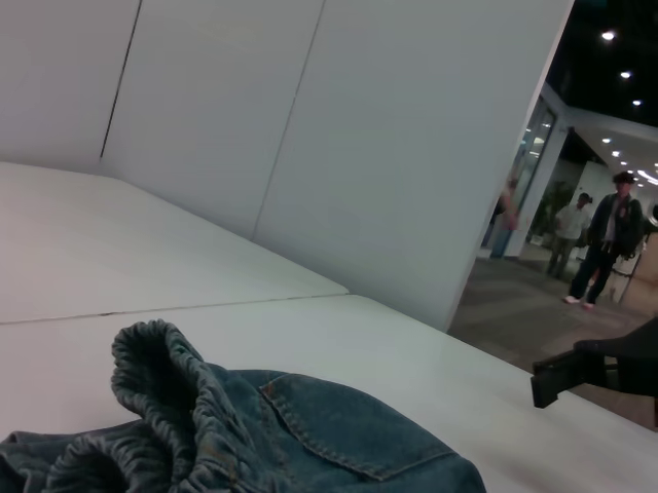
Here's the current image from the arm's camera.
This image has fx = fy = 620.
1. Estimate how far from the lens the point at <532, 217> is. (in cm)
Approx. 546.1 centimetres
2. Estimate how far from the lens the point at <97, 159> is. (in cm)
Approx. 122.4 centimetres
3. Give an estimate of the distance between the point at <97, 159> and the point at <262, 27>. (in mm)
Approx. 417 millimetres
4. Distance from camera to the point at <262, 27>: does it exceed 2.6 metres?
No
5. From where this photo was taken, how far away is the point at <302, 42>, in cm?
Approx. 105.1 centimetres
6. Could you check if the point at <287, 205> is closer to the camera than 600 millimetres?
No
